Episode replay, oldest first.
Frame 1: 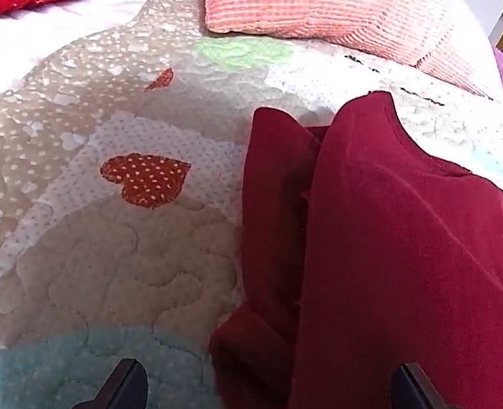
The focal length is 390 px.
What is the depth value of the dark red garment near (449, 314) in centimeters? 12.6
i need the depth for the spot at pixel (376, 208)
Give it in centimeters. 15.3
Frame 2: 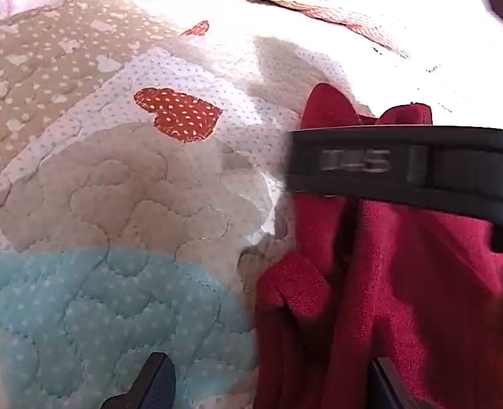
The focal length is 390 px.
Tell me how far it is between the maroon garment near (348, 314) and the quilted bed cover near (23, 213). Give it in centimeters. 11.9
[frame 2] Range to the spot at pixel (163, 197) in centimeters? 15.1
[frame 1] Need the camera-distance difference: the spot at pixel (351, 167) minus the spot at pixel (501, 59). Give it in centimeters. -50.6
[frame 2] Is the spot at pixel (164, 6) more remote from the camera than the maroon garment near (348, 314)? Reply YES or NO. YES
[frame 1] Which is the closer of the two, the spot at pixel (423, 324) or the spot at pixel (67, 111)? spot at pixel (423, 324)
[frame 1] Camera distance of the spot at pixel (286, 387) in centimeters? 11.6
